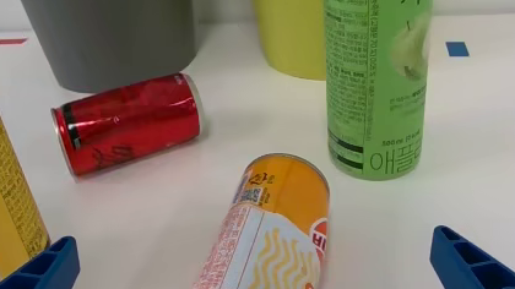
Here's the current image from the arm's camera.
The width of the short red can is 2.1 inches.
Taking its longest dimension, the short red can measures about 4.0 inches.
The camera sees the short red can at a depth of 13.4 inches.
